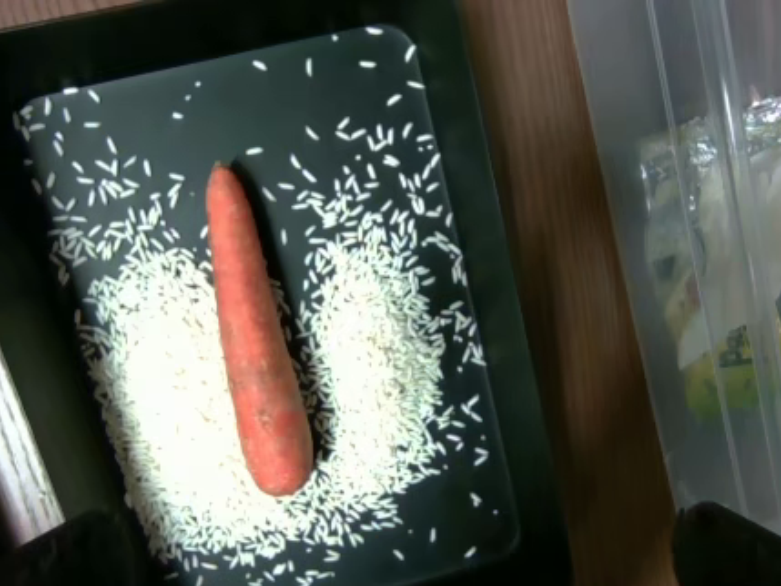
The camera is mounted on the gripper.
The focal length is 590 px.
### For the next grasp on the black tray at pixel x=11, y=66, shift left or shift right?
Left for the black tray at pixel x=11, y=66.

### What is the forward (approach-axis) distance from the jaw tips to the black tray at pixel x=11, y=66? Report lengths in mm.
I'd say 161mm.

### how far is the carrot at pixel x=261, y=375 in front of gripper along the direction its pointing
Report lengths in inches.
5.3in.

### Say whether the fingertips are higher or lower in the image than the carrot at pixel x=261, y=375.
In the image, the fingertips appear lower than the carrot at pixel x=261, y=375.

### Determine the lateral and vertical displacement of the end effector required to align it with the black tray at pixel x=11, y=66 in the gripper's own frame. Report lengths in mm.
Move the gripper 139mm left and 64mm up.

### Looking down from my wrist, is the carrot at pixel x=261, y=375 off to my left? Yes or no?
yes

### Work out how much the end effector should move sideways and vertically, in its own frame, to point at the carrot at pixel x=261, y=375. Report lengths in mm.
Move the gripper 54mm left and 50mm down.

